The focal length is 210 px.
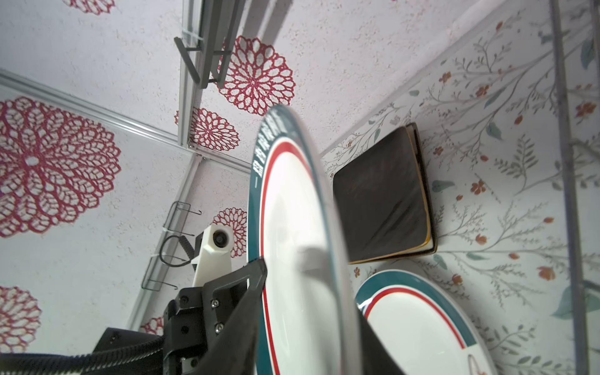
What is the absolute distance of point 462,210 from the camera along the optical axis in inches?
10.74

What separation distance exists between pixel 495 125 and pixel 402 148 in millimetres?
116

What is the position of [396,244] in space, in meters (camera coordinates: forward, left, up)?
(0.312, -0.146, -0.086)

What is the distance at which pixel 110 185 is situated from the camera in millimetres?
639

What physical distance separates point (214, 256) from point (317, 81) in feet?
1.378

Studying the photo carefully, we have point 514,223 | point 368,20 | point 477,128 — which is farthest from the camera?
point 368,20

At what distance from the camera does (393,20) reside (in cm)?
37.5

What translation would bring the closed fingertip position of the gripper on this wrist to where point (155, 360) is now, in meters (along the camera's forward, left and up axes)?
(0.112, 0.140, -0.114)

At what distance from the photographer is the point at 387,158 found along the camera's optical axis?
381 millimetres

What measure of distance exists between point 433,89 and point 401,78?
110 mm

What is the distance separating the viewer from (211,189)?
0.786 meters

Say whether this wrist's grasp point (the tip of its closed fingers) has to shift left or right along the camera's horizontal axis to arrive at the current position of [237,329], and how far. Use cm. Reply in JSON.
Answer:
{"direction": "left", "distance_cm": 1.9}

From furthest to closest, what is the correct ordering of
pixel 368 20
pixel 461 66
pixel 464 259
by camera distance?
pixel 368 20 > pixel 461 66 > pixel 464 259

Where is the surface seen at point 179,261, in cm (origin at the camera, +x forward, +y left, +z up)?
(65.6, 37.2, -23.0)

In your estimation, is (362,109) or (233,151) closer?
(362,109)

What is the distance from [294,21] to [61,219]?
759 millimetres

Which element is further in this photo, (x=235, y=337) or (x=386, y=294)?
(x=386, y=294)

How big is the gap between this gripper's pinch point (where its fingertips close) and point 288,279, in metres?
0.057

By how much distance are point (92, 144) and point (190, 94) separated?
39.0 cm

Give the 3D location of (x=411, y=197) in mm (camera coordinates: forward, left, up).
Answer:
(314, -170, -20)

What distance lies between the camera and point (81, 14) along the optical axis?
422 mm

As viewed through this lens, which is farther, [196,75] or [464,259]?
[196,75]

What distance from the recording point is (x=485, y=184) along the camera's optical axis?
0.258 metres

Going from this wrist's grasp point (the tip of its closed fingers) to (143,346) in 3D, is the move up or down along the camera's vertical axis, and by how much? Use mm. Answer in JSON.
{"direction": "down", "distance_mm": 98}

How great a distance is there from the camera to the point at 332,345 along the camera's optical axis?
3.62 inches

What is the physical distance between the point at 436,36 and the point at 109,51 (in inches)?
27.75

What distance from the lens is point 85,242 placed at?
0.576 metres
